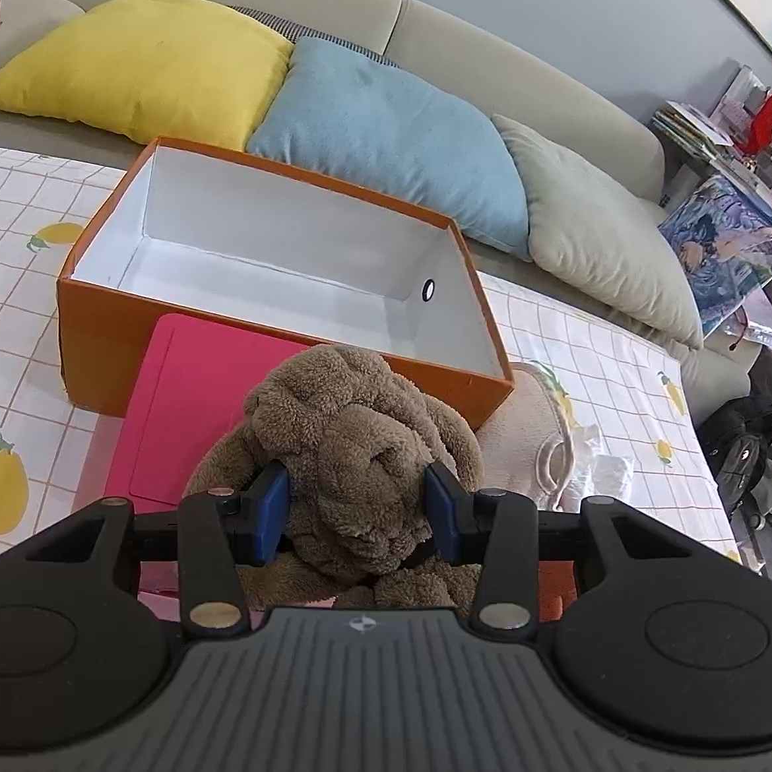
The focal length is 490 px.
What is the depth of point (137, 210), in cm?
39.0
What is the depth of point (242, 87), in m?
0.57
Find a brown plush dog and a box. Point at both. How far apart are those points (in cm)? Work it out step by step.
Brown plush dog: pixel (353, 433), depth ≈ 14.0 cm
Box: pixel (240, 240), depth ≈ 46.2 cm
Difference across the image ≈ 17.6 cm
Depth difference = 46.2 − 14.0 = 32.2 cm
Distance = √(difference across the image² + depth difference²) = √(17.6² + 32.2²) = 36.7 cm
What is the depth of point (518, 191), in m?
0.69
